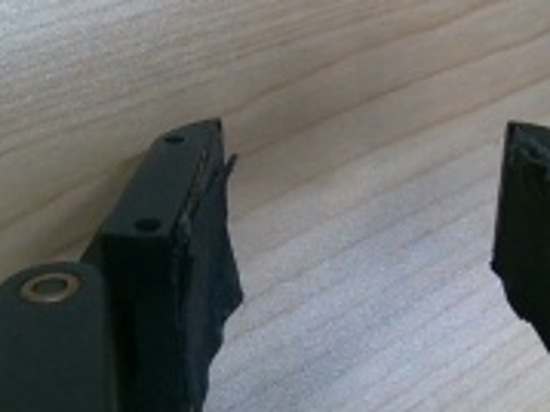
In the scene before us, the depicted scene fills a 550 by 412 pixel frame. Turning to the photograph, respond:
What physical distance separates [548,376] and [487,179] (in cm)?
4.9

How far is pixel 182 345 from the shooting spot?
0.08 meters

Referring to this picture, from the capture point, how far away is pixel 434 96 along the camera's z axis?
12.9cm

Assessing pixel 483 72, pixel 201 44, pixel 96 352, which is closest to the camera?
pixel 96 352

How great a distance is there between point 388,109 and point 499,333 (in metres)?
0.06

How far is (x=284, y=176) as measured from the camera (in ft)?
0.39

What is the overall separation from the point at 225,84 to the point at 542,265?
2.27 inches

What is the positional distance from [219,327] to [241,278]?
2.4cm

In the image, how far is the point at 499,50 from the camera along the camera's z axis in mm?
134

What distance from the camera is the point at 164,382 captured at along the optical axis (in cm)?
7.7

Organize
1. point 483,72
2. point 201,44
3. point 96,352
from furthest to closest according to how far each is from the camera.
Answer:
point 483,72 > point 201,44 > point 96,352

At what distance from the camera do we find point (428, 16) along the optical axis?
126 millimetres

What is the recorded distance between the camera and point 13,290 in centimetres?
7.0

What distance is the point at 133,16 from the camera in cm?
10.5

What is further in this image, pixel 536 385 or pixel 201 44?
pixel 536 385

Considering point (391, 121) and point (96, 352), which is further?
point (391, 121)

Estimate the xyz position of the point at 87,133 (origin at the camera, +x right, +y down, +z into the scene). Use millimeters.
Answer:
(-29, -11, 104)

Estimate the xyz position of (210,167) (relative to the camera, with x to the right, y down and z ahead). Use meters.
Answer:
(-0.008, -0.005, 0.086)

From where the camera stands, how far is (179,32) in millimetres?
108

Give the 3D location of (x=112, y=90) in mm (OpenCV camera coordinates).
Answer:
(-25, -18, 105)

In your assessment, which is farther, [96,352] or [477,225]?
[477,225]

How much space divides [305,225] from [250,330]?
0.068ft

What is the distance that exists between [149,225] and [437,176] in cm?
7.4
